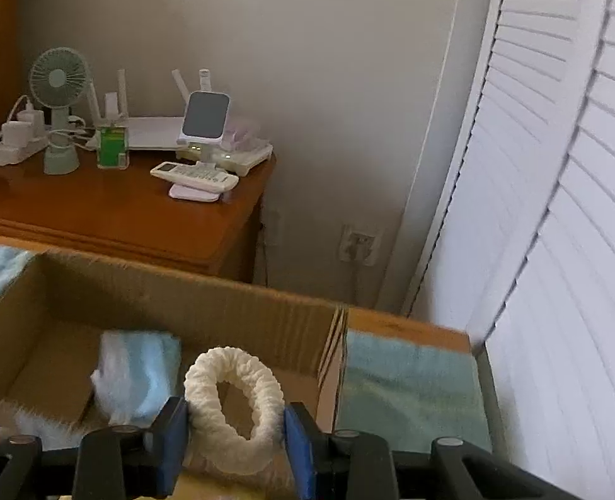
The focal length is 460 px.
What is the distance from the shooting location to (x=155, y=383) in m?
0.270

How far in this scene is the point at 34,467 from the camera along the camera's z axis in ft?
0.230

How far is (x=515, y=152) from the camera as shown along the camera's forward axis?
0.542 m

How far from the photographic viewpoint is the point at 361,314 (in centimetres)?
42.1

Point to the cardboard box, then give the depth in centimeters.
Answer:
(285, 312), 31.4 centimeters

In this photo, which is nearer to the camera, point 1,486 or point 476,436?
point 1,486

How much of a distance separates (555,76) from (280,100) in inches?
21.45

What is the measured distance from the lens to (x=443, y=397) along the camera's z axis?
0.351 metres

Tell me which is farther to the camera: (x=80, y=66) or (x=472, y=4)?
(x=472, y=4)

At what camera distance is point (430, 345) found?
40.2cm

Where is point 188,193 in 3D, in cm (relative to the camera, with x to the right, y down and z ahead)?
(-17.3, -8.5, 67.8)

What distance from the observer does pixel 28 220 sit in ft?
1.878

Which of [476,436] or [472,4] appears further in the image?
[472,4]

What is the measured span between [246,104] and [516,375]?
704 mm

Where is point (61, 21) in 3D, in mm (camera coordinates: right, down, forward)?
(-483, -492, 795)

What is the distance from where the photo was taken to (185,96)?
84.0cm

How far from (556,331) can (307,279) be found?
776 mm

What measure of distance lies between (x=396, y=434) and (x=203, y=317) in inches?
6.26
